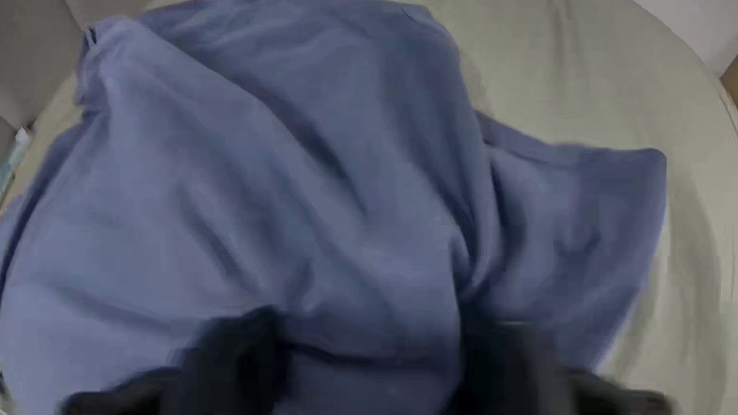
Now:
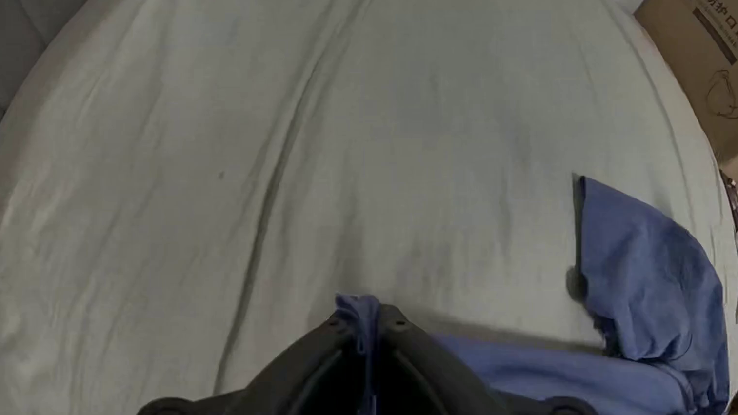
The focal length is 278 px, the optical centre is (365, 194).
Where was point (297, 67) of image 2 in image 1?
[552, 23]
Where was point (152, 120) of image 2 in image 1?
[449, 7]
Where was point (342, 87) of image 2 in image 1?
[584, 45]
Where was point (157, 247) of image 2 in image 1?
[490, 77]
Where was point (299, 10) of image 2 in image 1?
out of view
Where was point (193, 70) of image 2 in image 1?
out of view
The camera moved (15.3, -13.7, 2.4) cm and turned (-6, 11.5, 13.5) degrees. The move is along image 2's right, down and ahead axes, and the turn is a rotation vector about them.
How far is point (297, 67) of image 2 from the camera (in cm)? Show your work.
Match in image 1: (552, 23)
Lens distortion: too large to triangulate
Depth ~ 19.3 cm
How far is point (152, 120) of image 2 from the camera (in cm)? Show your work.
Match in image 1: (449, 7)
Lens distortion: too large to triangulate
Depth ~ 16.6 cm
